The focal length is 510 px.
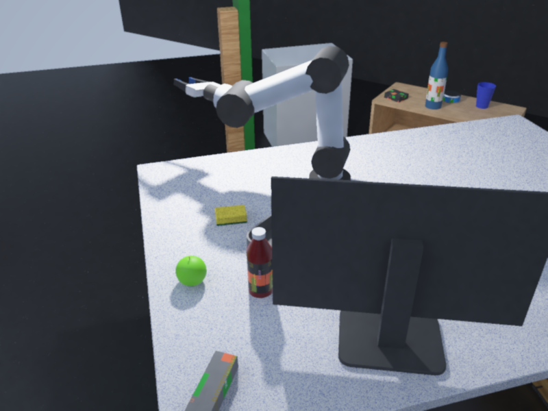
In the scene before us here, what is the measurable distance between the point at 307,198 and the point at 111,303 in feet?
5.555

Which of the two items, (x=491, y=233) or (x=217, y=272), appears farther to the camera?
(x=217, y=272)

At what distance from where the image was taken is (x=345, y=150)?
1573mm

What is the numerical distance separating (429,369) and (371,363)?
11.5 centimetres

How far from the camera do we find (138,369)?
6.683ft

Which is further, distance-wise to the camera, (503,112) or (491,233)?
(503,112)

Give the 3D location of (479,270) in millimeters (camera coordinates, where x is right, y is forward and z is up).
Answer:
(390, 970, -123)

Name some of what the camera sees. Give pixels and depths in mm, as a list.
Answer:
- monitor (405,262): 949 mm
- sponge (231,215): 1464 mm
- bottle (259,265): 1166 mm

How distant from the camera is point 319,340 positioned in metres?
1.111

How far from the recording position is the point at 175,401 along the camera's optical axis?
3.243 ft

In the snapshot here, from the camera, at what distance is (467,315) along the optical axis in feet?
3.401

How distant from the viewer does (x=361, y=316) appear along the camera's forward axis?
115.7cm

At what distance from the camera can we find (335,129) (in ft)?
4.958

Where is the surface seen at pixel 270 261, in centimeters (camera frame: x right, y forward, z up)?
(-0.7, 117.9, -12.9)

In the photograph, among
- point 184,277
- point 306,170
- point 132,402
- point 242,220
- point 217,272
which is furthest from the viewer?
point 132,402

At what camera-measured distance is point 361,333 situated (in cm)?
111.3

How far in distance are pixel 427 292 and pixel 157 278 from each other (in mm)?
657

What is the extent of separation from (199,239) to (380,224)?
0.627m
